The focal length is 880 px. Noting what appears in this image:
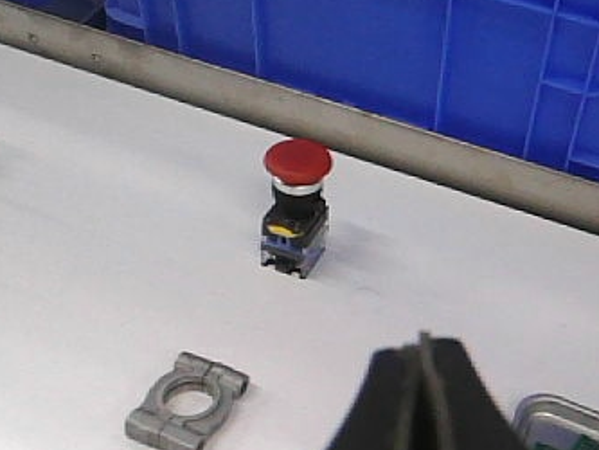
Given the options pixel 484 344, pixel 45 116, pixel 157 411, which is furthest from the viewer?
pixel 45 116

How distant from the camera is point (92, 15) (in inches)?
27.53

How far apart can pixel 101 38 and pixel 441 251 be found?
0.312 metres

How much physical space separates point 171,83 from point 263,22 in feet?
0.331

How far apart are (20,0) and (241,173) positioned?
0.819ft

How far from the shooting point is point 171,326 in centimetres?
50.3

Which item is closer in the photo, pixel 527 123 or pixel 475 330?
pixel 475 330

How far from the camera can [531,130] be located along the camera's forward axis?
567 millimetres

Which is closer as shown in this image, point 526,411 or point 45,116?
point 526,411

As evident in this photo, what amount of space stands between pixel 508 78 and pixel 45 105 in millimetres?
335

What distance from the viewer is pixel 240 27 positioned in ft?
2.058

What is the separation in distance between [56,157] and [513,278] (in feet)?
1.030

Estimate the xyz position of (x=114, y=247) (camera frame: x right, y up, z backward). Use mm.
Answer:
(-110, -13, -551)

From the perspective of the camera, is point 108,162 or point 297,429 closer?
point 297,429

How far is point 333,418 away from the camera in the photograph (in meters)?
0.458

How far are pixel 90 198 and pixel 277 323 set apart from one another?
6.33 inches

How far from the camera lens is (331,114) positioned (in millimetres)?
626

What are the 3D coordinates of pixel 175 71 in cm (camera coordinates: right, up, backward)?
(-9.2, 11.4, -66.8)

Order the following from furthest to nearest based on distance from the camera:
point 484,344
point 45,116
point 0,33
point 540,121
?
point 0,33, point 45,116, point 540,121, point 484,344

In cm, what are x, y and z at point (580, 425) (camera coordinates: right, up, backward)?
(14.5, -10.4, -45.3)

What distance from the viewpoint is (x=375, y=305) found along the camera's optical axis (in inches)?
20.49

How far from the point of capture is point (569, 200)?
581 millimetres

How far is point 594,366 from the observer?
1.605ft
